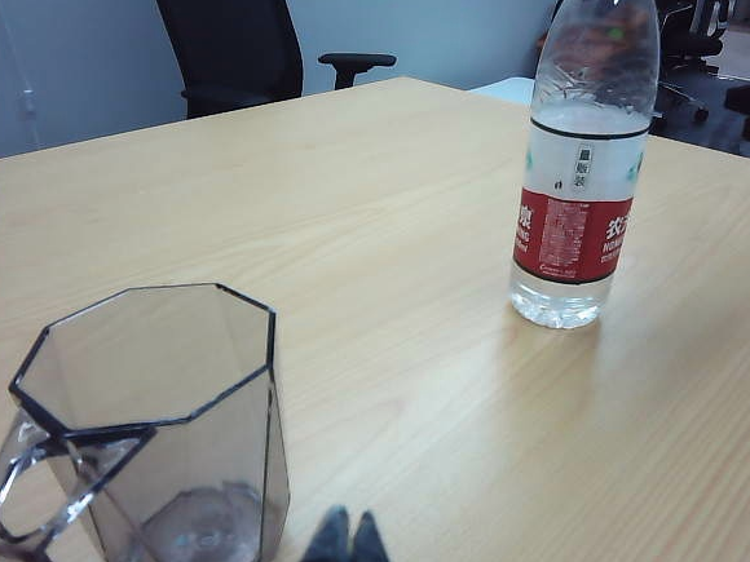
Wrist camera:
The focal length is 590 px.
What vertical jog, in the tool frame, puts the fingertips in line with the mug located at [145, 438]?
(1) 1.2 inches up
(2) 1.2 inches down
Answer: 2
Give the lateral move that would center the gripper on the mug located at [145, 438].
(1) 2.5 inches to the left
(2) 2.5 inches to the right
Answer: 1
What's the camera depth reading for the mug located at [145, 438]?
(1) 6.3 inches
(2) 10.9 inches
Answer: 1
